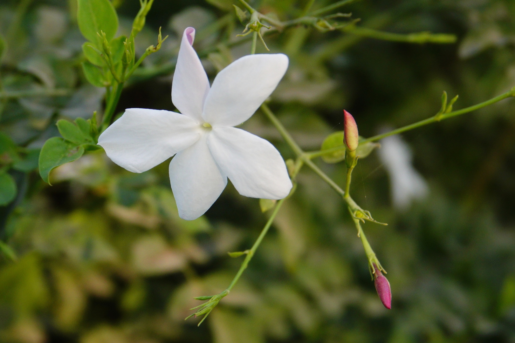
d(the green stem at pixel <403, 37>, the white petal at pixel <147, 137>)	0.095 m.
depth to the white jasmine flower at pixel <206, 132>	0.109 m.
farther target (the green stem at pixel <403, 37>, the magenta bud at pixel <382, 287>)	The green stem.
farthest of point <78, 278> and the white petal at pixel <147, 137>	Point <78, 278>.
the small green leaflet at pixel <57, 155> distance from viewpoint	0.108 m.
